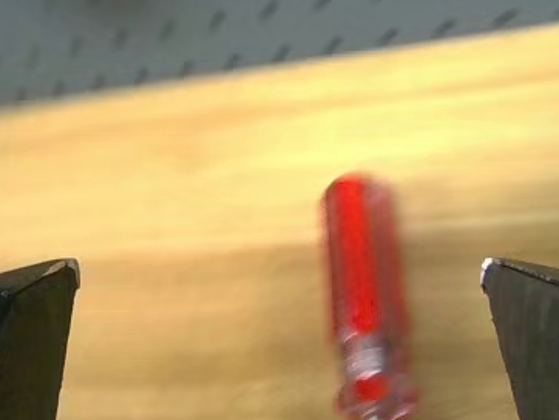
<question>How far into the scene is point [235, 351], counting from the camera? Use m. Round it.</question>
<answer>0.21 m</answer>
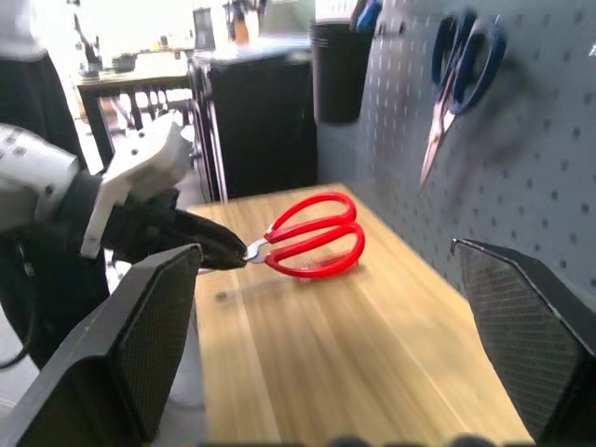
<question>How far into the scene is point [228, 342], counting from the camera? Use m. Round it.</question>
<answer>0.35 m</answer>
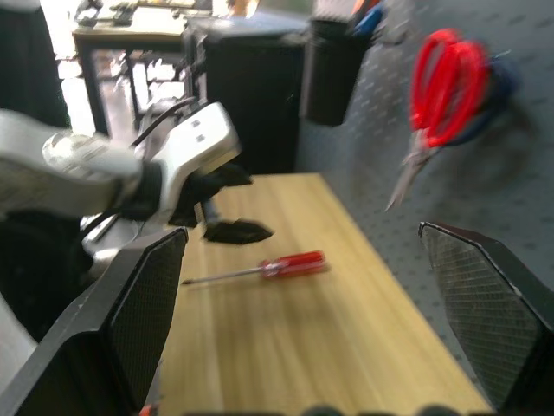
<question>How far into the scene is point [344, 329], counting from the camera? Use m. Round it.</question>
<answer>0.35 m</answer>
